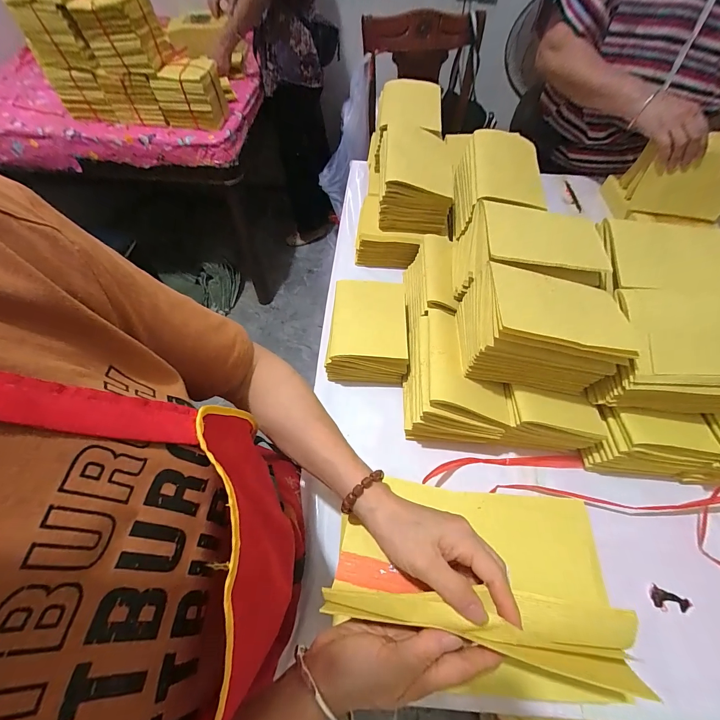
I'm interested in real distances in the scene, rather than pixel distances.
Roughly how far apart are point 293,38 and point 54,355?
153.8 cm

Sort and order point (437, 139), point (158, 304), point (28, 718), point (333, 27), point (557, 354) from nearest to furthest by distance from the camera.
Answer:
1. point (28, 718)
2. point (158, 304)
3. point (557, 354)
4. point (437, 139)
5. point (333, 27)

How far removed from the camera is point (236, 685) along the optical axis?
0.193m

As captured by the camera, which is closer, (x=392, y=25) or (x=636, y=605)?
(x=636, y=605)

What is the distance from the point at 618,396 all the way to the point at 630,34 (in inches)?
30.62

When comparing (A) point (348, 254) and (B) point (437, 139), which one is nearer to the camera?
(B) point (437, 139)

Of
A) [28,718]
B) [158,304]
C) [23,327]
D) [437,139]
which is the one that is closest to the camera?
[28,718]

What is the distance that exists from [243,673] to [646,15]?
3.755 feet

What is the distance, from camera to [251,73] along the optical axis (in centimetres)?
132.1

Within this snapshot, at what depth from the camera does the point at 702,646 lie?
372 mm

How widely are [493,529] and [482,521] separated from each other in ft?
0.038

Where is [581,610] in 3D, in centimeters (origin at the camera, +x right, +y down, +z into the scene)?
(16.1, 18.2, 24.2)

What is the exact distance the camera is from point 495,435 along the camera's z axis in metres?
0.440

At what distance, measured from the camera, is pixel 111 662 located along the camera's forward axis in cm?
14.7

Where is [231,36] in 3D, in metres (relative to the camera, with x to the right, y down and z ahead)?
(-0.454, -1.138, 1.173)

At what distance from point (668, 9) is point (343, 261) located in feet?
2.519

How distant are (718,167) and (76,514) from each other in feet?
3.452

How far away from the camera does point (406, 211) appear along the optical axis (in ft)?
1.920

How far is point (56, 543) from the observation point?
5.40 inches

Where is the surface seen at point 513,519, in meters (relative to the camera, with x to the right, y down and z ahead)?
(0.152, 0.158, 0.331)

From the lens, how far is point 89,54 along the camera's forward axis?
0.943 metres

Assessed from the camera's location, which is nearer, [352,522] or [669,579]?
[352,522]

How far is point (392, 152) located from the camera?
64.2 centimetres
